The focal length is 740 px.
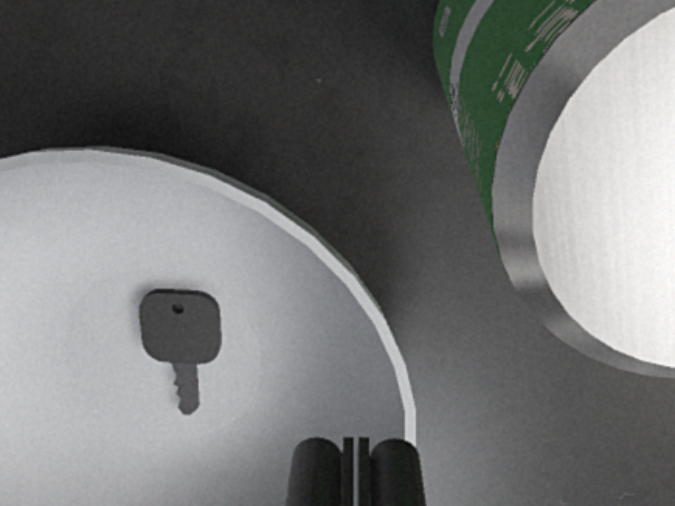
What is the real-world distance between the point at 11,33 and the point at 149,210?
62 mm

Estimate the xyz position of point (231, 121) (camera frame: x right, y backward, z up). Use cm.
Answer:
(-3.1, -21.9, 3.8)

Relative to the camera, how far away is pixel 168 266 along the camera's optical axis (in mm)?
235

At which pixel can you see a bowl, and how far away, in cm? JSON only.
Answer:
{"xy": [69, 396], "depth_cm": 25.8}

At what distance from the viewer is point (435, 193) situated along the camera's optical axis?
22.4 cm

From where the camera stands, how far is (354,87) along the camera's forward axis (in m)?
0.21

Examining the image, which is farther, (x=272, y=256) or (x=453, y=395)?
(x=453, y=395)

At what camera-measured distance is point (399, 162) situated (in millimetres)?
221

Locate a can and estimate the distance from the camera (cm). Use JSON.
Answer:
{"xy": [654, 135], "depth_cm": 8.0}

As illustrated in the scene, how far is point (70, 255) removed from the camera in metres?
0.23

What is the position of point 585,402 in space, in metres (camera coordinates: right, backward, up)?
(0.085, -0.251, -0.051)

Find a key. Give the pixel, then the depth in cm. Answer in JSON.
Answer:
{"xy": [182, 336], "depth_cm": 24.1}

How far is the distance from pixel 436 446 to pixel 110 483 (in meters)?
0.12

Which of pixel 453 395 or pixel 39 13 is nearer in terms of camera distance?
pixel 39 13

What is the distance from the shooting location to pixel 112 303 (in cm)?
24.2

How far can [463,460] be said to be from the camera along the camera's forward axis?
0.867 ft

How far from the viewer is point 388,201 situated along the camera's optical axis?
0.23m

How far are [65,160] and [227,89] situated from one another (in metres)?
0.06

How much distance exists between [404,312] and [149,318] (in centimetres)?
8.3
